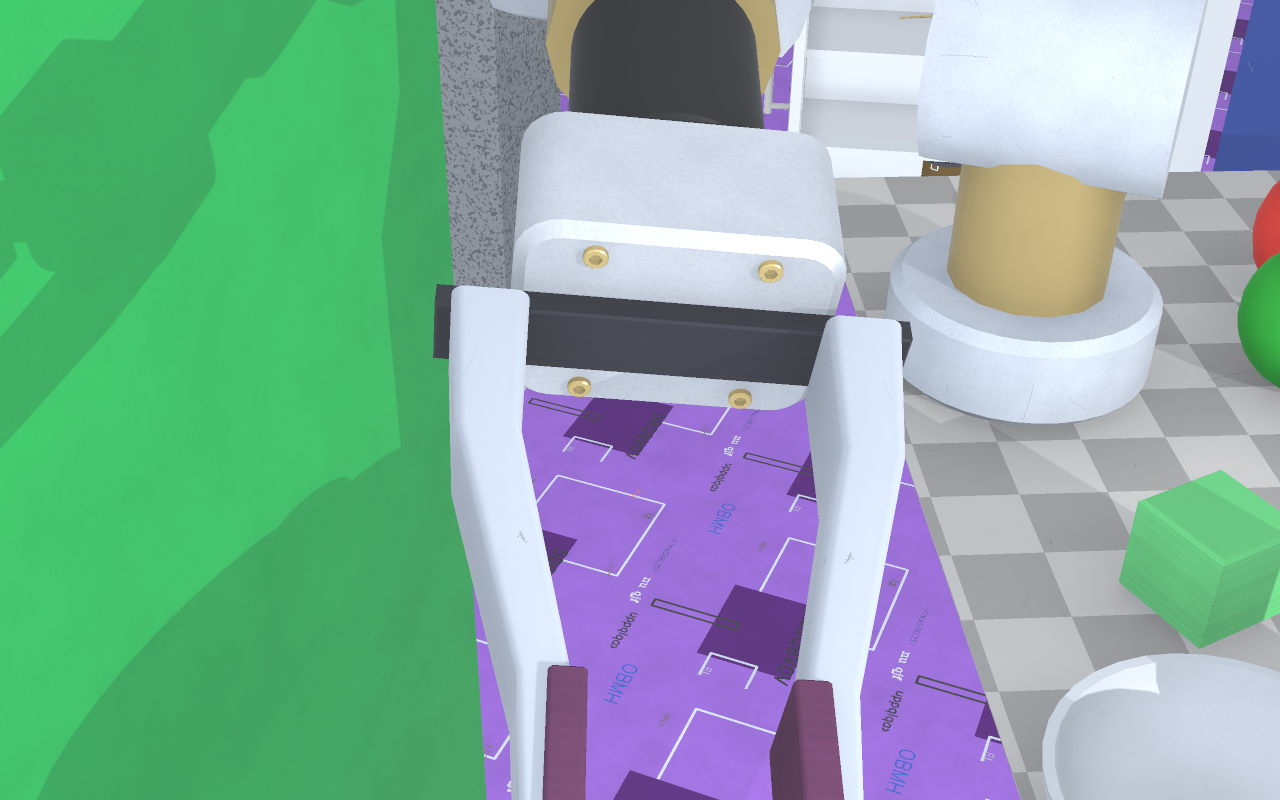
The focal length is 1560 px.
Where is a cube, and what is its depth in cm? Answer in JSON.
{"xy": [1206, 558], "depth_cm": 44.1}
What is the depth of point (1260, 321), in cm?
54.5
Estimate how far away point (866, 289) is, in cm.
62.6
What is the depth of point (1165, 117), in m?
0.48
